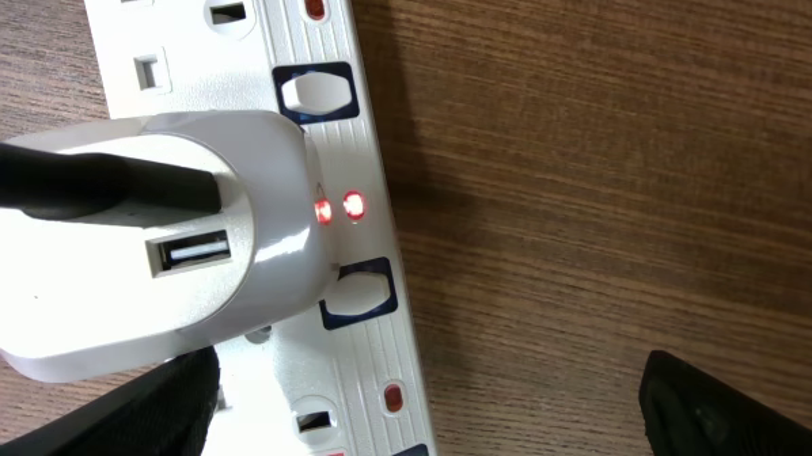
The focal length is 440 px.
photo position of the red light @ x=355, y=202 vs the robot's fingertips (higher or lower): higher
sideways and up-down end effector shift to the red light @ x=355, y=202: left by 0.020 m and up by 0.025 m
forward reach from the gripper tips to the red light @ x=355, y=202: 0.034 m
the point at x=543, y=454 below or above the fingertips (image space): below
